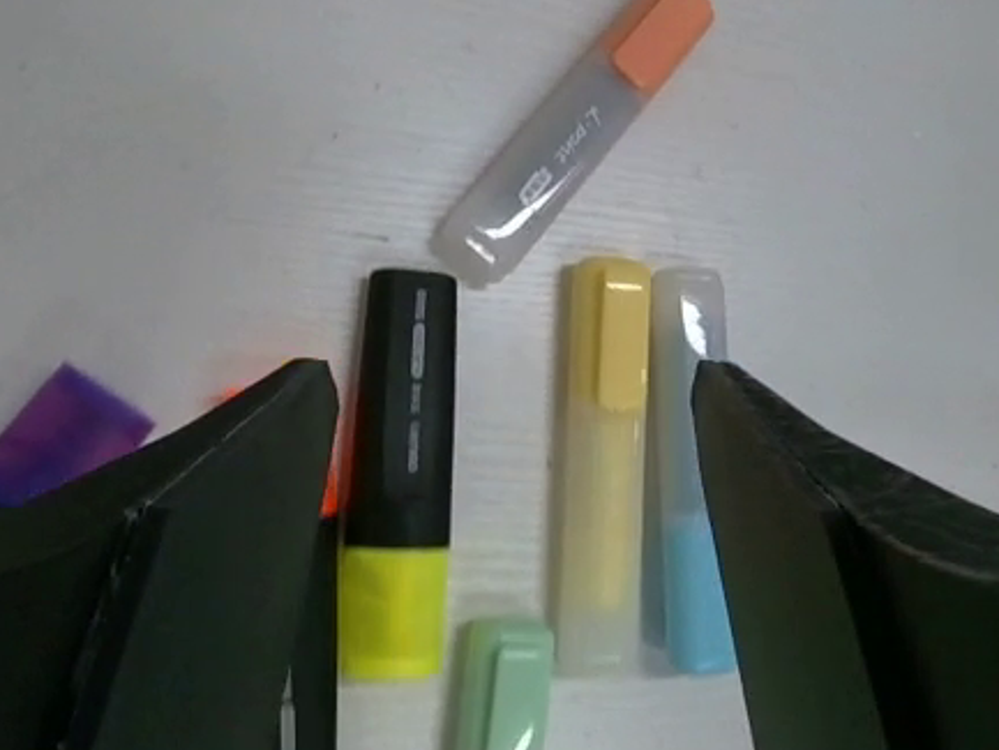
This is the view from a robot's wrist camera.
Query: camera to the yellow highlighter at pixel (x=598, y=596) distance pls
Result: about 25.7 centimetres
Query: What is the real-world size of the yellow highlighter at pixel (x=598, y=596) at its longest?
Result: about 11.9 centimetres
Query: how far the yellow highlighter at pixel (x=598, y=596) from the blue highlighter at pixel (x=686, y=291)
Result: about 9.2 centimetres
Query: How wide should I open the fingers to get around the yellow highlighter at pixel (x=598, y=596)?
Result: about 2.3 centimetres
